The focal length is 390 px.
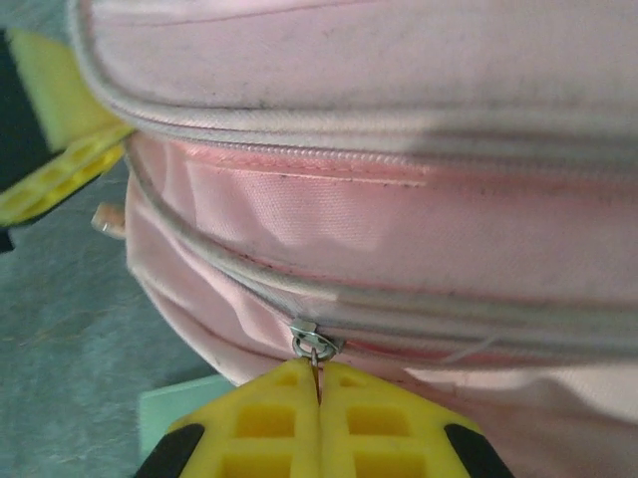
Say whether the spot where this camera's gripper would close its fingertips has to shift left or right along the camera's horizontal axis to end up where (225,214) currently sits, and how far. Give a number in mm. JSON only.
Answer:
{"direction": "left", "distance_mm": 24}

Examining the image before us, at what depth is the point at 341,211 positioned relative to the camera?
8.2 centimetres

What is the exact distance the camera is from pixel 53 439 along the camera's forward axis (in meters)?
0.254

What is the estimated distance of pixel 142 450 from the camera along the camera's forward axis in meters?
0.212

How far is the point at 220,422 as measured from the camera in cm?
6.5

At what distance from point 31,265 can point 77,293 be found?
2.75 inches

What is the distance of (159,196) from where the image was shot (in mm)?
111

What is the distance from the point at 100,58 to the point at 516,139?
11.2cm

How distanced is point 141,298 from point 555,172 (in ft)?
0.814

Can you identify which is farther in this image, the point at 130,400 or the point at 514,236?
the point at 130,400

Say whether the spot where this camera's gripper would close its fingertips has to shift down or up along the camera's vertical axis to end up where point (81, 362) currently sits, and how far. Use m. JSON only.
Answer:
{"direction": "down", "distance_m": 0.051}

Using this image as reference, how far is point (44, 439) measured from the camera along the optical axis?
0.258 meters

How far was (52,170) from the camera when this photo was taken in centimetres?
11.8

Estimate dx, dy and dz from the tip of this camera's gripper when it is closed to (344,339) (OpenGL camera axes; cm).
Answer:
(0.4, 1.2, 0.6)

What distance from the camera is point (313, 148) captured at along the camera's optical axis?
8.0 centimetres

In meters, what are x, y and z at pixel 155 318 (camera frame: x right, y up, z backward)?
(-0.105, -0.052, -0.242)

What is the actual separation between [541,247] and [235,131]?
68 millimetres

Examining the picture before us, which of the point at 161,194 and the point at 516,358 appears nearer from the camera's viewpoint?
the point at 516,358

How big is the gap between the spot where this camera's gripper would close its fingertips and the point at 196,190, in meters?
0.059

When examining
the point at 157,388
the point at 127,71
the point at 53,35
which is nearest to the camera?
the point at 127,71

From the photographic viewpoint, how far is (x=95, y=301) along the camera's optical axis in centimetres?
27.0

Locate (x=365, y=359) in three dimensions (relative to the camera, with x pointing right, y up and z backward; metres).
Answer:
(0.010, -0.029, -0.090)

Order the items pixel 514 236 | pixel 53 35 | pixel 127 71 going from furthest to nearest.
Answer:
pixel 53 35 > pixel 127 71 > pixel 514 236

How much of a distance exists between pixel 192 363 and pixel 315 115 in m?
0.188

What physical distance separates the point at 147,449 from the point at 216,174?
183 mm

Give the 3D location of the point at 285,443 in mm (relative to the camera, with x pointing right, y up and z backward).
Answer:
(-6, -32, -60)
